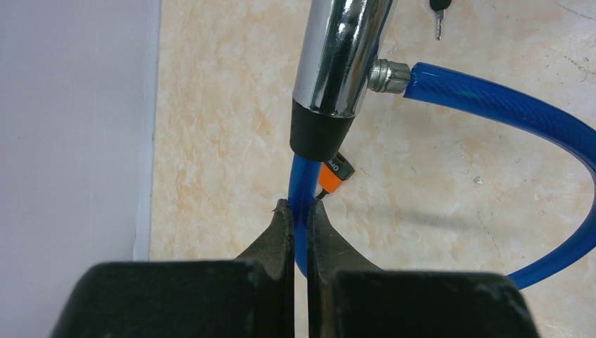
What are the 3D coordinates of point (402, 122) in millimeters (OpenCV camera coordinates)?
(114, -54, 348)

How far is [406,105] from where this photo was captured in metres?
0.346

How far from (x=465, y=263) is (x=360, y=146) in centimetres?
17.3

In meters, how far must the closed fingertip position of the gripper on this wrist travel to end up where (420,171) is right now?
0.233

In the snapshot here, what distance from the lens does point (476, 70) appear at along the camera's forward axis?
310 millimetres

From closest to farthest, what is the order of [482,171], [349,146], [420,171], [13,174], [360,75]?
[360,75] → [482,171] → [420,171] → [349,146] → [13,174]

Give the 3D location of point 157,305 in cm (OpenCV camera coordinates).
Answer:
(-1.5, 1.4, 3.1)

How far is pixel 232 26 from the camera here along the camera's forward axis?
0.472 m

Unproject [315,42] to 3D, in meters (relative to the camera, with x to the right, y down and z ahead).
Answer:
(0.004, -0.038, 0.090)

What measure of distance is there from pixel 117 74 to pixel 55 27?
10.5 centimetres

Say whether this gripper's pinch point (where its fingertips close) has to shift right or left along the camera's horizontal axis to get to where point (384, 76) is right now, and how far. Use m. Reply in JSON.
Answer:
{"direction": "right", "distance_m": 0.026}

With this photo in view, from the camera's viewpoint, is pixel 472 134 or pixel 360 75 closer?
pixel 360 75

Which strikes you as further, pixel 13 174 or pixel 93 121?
pixel 93 121

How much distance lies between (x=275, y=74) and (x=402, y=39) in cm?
17.6

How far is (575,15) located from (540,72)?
5.3 cm

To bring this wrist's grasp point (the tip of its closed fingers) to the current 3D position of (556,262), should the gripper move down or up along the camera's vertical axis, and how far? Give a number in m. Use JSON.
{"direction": "down", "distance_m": 0.040}

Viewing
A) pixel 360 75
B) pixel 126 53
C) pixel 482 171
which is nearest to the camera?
pixel 360 75

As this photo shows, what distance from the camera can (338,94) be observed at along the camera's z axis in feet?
0.311

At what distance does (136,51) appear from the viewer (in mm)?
558

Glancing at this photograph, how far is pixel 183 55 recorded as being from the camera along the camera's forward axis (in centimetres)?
53.0

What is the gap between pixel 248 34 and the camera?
457 mm

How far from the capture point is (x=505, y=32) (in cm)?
29.8

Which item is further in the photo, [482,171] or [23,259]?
[23,259]

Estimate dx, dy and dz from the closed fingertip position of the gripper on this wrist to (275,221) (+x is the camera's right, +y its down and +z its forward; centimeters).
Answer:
(-1.0, 0.0, -3.9)

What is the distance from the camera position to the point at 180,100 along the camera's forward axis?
0.535 meters

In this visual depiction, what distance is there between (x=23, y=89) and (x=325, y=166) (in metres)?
0.438

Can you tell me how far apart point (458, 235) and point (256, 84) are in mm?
332
